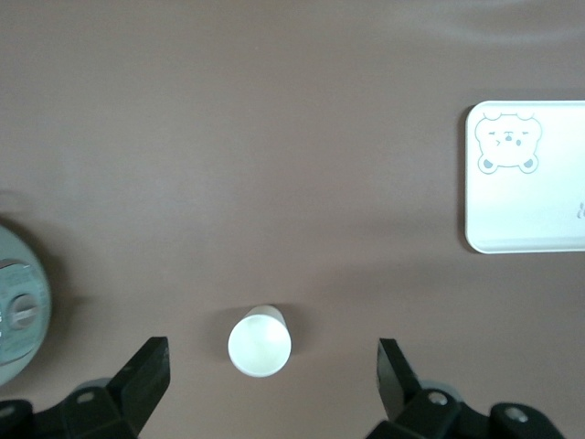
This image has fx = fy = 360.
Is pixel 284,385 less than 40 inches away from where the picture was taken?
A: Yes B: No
A
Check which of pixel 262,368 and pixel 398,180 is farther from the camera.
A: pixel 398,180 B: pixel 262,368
A
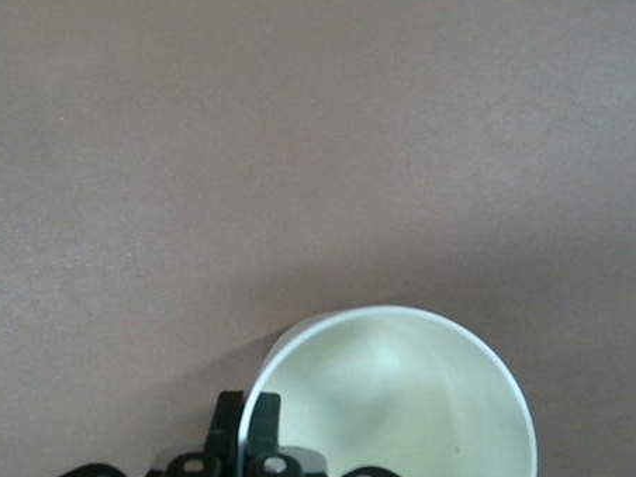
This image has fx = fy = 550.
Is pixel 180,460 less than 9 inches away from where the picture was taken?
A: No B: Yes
B
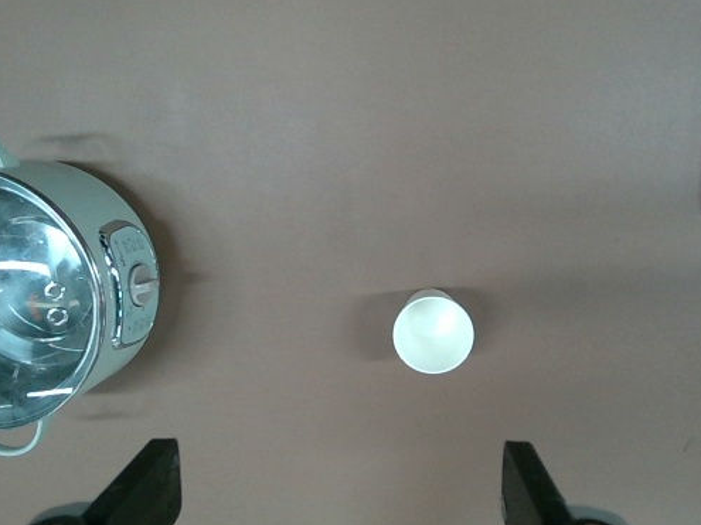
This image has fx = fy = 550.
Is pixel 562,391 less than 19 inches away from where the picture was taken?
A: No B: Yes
A
